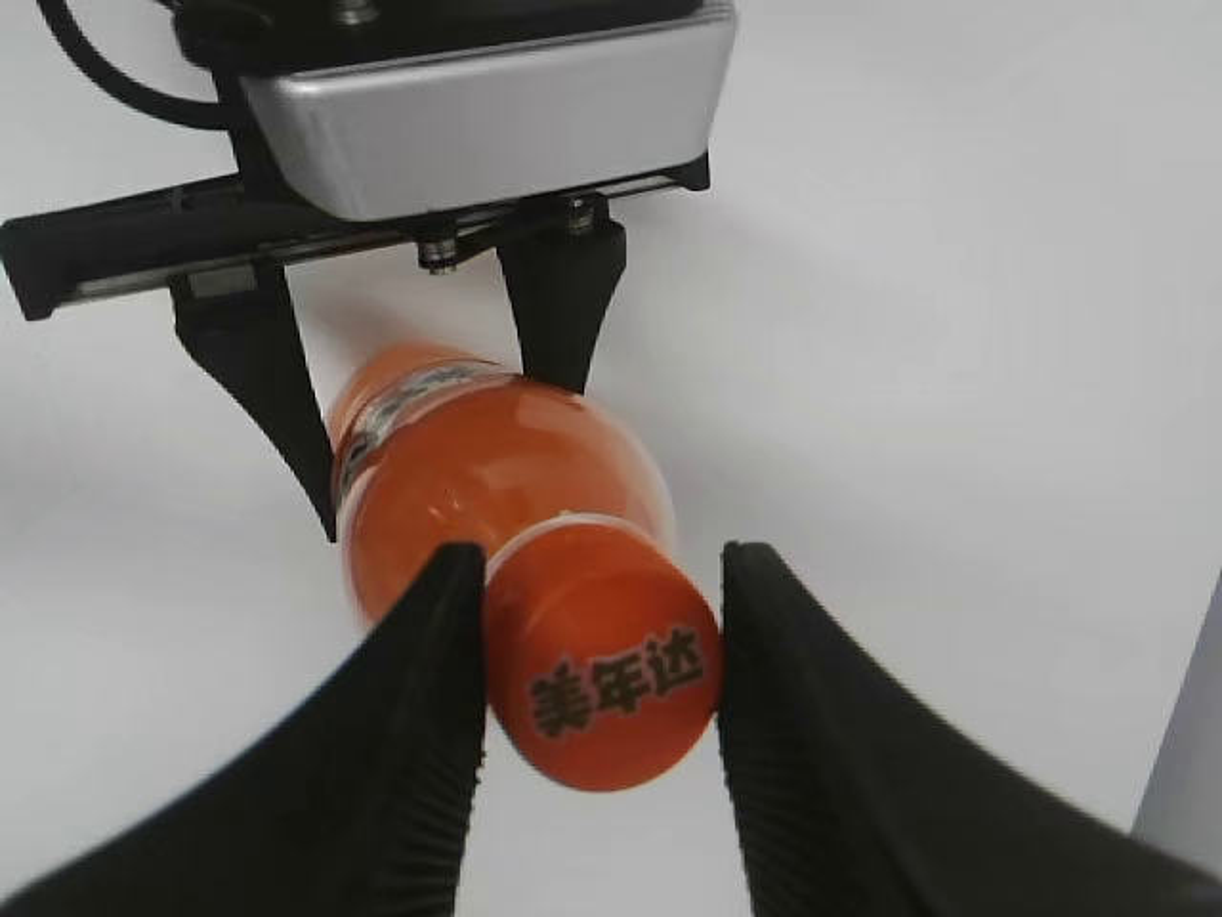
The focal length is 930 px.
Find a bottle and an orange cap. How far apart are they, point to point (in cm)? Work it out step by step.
Bottle: at (455, 449), depth ~ 15.5 cm
Orange cap: at (604, 640), depth ~ 11.1 cm
Difference across the image ~ 3.3 cm
Depth difference = 15.5 - 11.1 = 4.4 cm
Straight-line distance = sqrt(difference across the image**2 + depth difference**2) = sqrt(3.3**2 + 4.4**2) = 5.5 cm
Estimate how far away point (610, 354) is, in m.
0.368
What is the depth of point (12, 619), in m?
0.313
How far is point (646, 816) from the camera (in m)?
0.391
